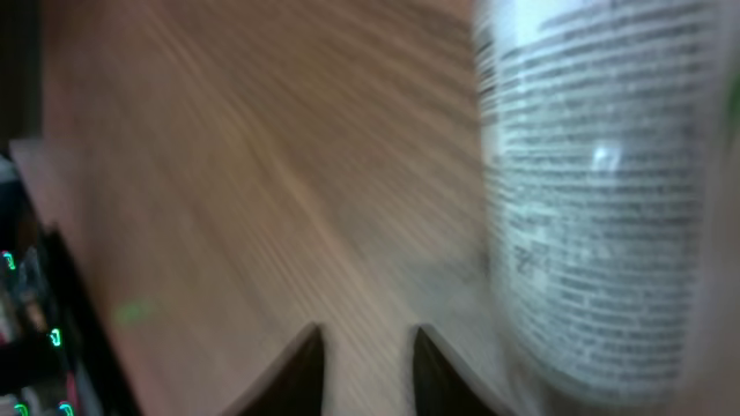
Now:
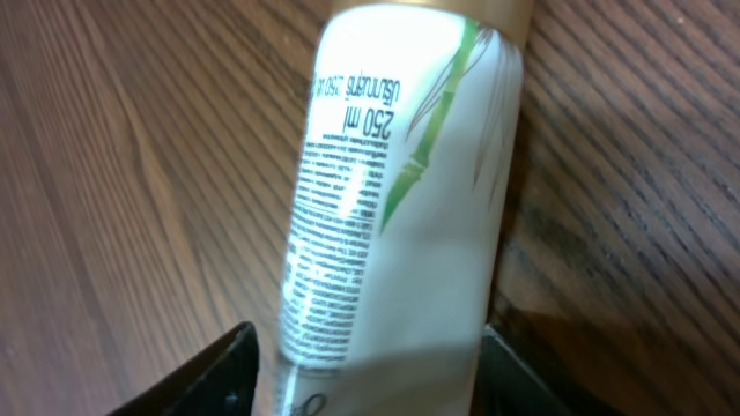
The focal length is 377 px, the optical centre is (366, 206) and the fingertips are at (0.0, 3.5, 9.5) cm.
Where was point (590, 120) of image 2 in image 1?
out of view
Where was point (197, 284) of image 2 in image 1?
[367, 283]
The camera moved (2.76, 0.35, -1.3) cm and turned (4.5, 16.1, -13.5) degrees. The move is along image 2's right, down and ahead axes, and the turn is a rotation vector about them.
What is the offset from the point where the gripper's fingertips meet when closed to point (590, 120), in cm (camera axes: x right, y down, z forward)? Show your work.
Match in image 1: out of view, so can't triangulate
Depth by eye ≈ 9.9 cm
Right of the camera = (x - centre x) · depth / focal length = (590 - 366) · 9.9 / 377 = 5.9 cm
Down from the camera = (y - centre y) · depth / focal length = (120 - 206) · 9.9 / 377 = -2.3 cm
From the fingertips = (right, down, depth) - fingertips = (5.9, -2.3, 9.9) - (0.0, 3.5, 9.5) = (5.9, -5.8, 0.4) cm
If I closed now, would that point be between the fingertips? no
